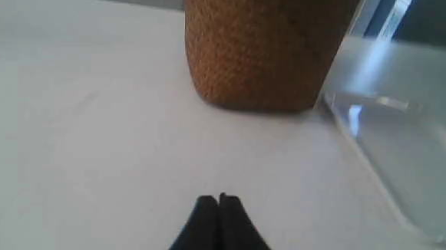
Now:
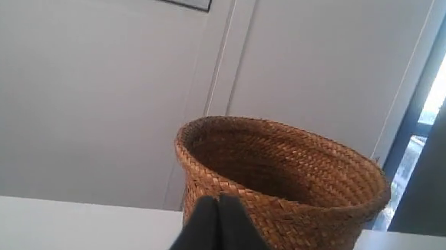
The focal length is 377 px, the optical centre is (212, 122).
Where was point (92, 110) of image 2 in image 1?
out of view
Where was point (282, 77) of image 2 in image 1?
out of view
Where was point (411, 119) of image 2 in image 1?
out of view
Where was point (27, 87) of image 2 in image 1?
out of view
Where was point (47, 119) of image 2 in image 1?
out of view
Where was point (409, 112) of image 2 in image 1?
out of view
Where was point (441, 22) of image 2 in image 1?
out of view
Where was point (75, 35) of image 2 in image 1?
out of view
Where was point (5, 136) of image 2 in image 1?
out of view
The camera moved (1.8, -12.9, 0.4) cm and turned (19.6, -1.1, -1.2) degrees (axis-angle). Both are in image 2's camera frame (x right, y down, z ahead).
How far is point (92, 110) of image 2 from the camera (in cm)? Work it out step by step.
Same point in image 1: out of view, so can't triangulate
Depth by eye ≈ 99.1 cm
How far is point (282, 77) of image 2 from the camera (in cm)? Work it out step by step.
Same point in image 1: out of view, so can't triangulate
Depth by eye ≈ 101.6 cm
